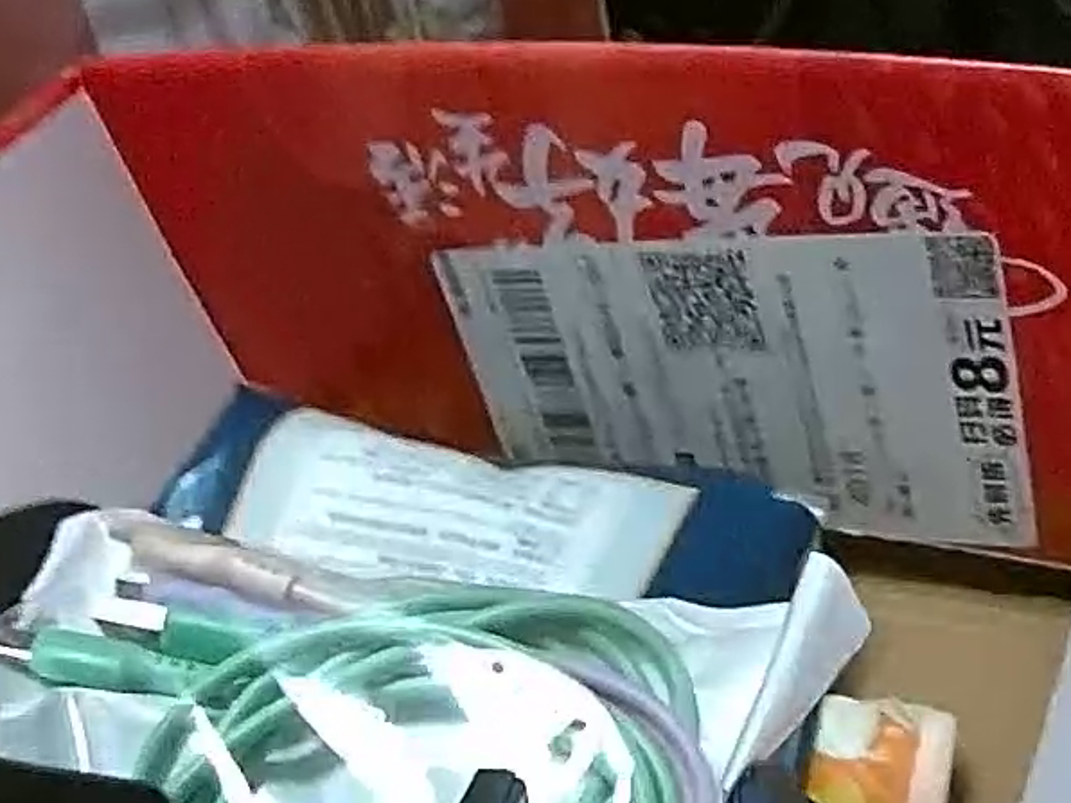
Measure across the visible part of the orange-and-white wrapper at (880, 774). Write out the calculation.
True size ≈ 2.7 cm
Endpoints: (805, 766), (953, 782)
Size in the image = √((953 - 805)² + (782 - 766)²) = 149 px
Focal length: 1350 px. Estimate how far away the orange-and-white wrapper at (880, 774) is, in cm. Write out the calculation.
Depth = focal length × true size / size in the image = 1350 × 2.7 / 149 = 24.5 cm
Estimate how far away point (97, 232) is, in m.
0.320
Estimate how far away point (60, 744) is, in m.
0.177
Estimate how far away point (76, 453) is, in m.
0.314
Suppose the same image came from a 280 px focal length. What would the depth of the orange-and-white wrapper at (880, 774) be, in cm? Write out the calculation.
Depth = focal length × true size / size in the image = 280 × 2.7 / 149 = 5.1 cm
